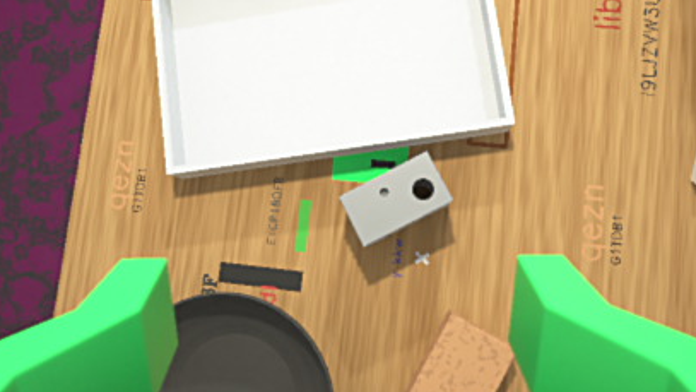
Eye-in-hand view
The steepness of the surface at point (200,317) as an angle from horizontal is 36°.
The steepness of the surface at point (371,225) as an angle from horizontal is 0°.
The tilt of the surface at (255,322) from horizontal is 30°.
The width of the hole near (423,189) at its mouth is 1.4 cm.
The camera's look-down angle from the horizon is 83°.
